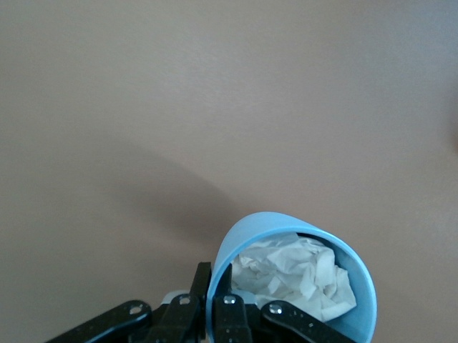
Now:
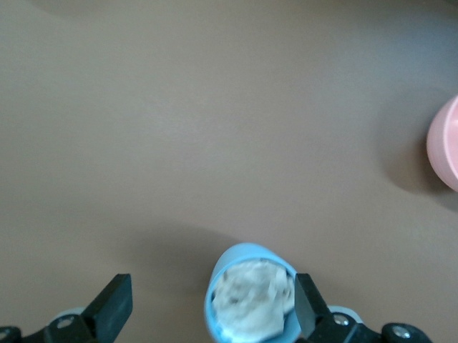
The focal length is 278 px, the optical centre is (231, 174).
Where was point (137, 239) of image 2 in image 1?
[153, 180]
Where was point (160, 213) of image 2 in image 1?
[182, 154]
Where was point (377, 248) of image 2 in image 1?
[424, 229]
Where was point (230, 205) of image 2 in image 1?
[265, 156]
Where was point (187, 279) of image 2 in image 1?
[204, 233]
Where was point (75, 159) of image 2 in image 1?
[88, 77]
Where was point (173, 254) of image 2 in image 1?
[192, 203]
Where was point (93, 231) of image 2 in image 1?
[103, 165]
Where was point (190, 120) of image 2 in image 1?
[231, 46]
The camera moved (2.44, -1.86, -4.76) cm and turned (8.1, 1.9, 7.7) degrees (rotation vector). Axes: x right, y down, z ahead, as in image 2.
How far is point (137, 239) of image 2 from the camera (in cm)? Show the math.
In image 1: (153, 180)
Lens distortion: small
With the camera's turn undone = (153, 180) rotated by (-8.1, -1.9, -7.7) degrees = (146, 231)
Parallax in x = 146 - 137 = 9 px, too small to triangulate
Depth ≈ 31.1 cm
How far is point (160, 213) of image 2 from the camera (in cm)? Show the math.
In image 1: (182, 154)
Lens distortion: small
With the camera's turn undone = (182, 154) rotated by (-8.1, -1.9, -7.7) degrees = (173, 201)
Parallax in x = 173 - 160 = 13 px
Pixels from centre = 173 - 231 = -58 px
Depth = (focal length * move right - pixels from centre * move ahead) / parallax = (278 * 2.44 - (-58) * (-4.76)) / 13 = (678.32 - 276.08) / 13 = 402.24 / 13 = 30.9 cm
